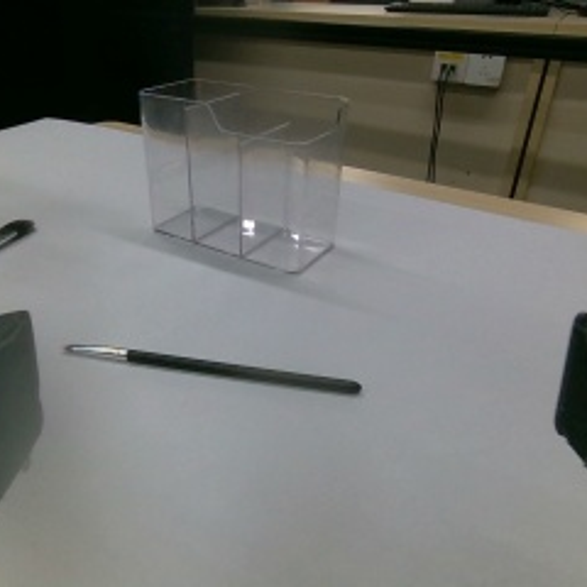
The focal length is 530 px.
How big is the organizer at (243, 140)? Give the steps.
Real size ≈ 13.0 cm
Edges: (149, 163), (338, 187)
Size in the image = √((338 − 149)² + (187 − 163)²) = 191 px
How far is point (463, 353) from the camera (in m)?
0.27
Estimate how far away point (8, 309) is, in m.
0.31
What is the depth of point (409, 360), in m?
0.27
